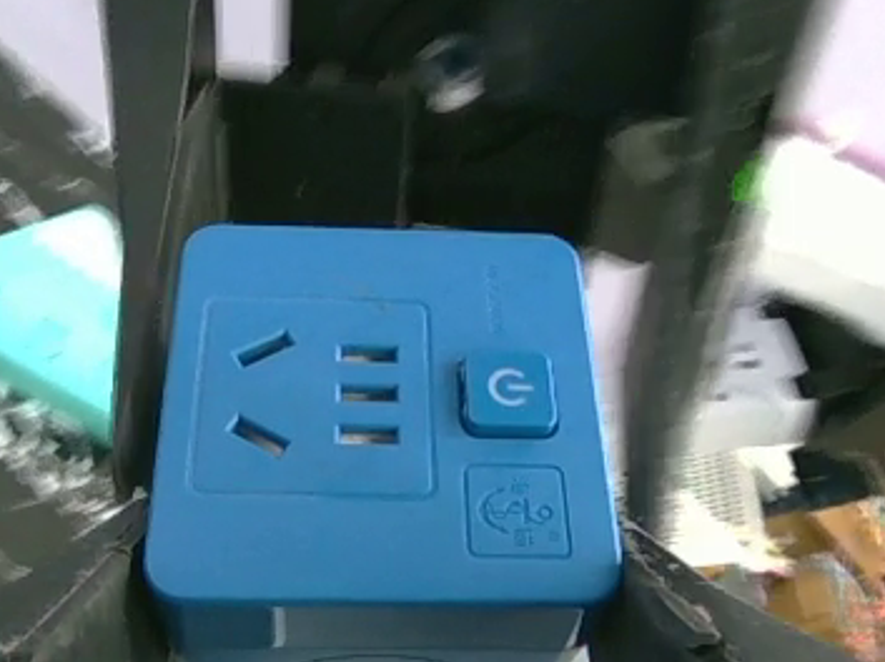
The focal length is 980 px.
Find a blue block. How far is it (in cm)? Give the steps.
Pixel: (384, 540)
Opposite edges: (156, 473), (607, 473)
Span in pixels = 607 - 156 = 451 px
Actual span ≈ 5.7 cm
Distance = focal length · actual span / span in pixels = 980 · 5.7 / 451 = 12.4 cm
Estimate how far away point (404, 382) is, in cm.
13.0
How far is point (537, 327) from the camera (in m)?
0.136
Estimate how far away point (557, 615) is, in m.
0.120
